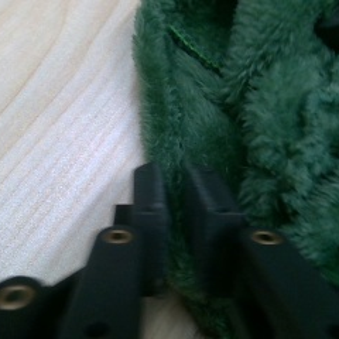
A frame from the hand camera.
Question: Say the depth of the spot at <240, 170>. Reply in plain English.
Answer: Roughly 102 mm.

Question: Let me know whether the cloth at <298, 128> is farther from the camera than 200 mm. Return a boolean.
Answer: False

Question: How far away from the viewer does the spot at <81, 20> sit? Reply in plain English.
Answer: Maybe 139 mm.

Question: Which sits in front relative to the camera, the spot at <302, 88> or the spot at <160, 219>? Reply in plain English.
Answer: Looks like the spot at <160, 219>.

